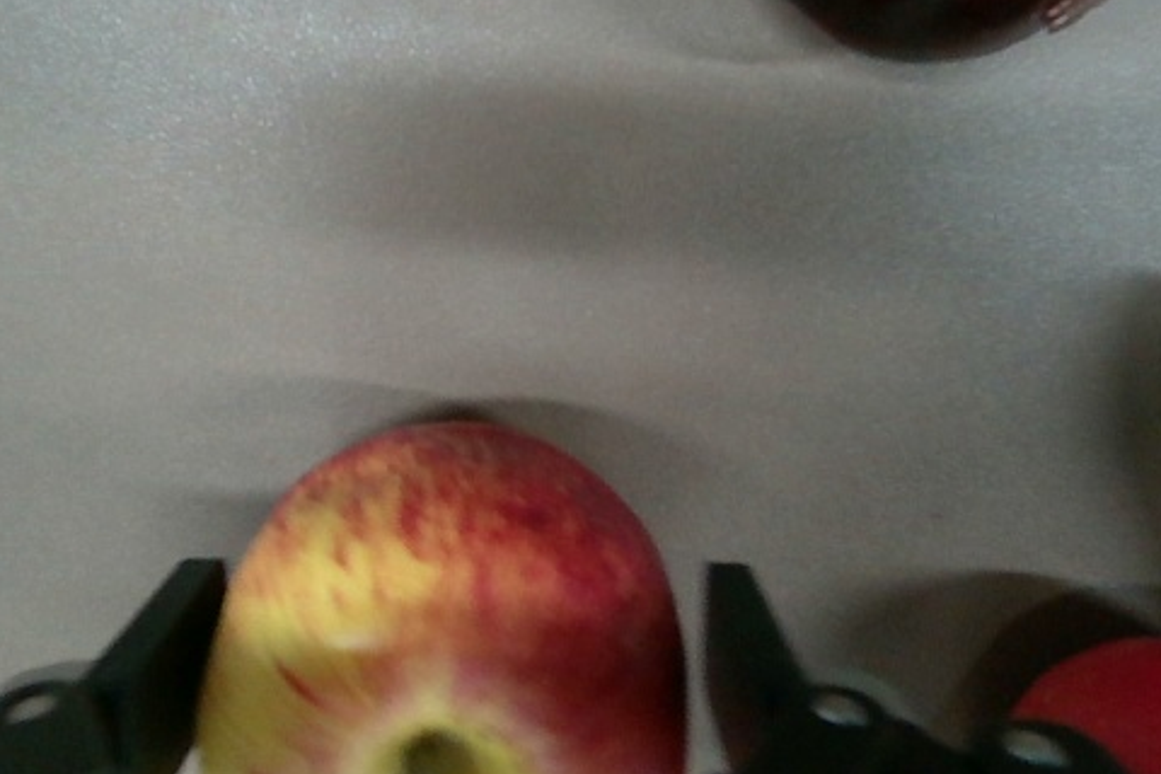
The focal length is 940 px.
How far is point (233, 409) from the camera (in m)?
0.180
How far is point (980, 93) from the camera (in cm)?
16.7
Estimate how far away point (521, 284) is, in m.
0.175
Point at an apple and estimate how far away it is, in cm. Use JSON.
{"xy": [446, 613], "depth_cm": 11.8}
